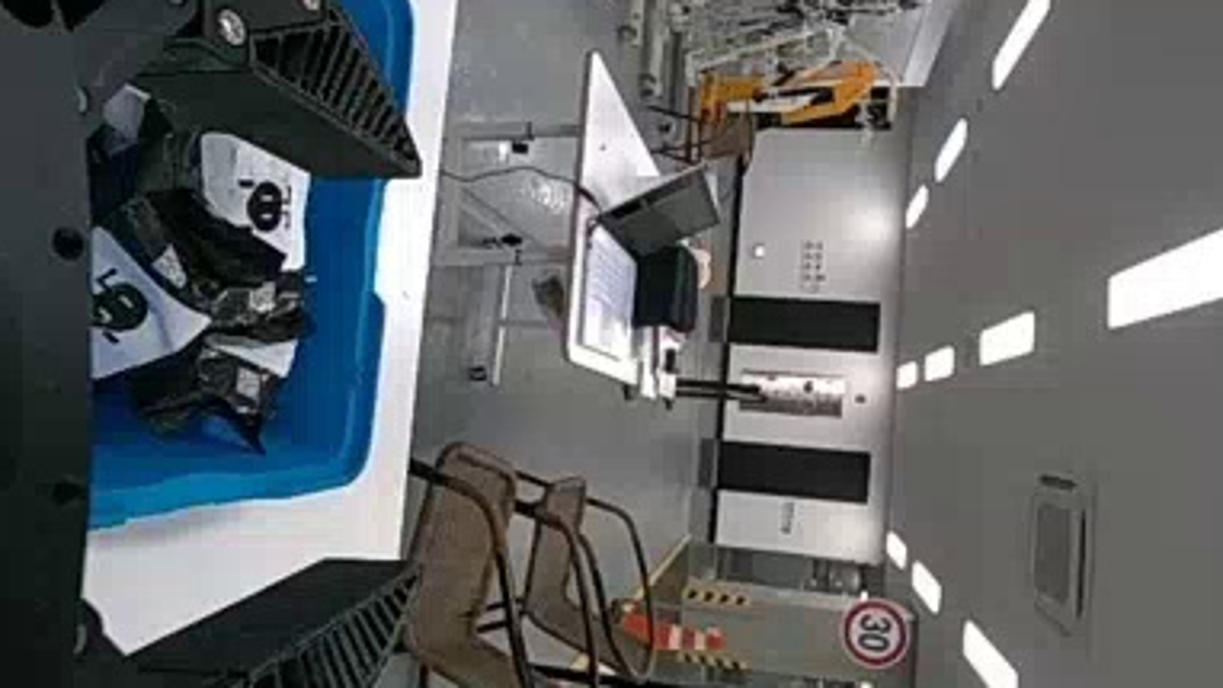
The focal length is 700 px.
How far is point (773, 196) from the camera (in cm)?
934.5
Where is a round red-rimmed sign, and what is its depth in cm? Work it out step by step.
Position in the image: (875, 632)
Edge pixels: (843, 633), (910, 633)
Span in pixels = 910 − 843 = 67 px
True span ≈ 45.8 cm
Distance = focal length × true span ÷ span in pixels = 700 × 45.8 ÷ 67 = 478.5 cm
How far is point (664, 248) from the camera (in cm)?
164.9
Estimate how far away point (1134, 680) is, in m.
3.143
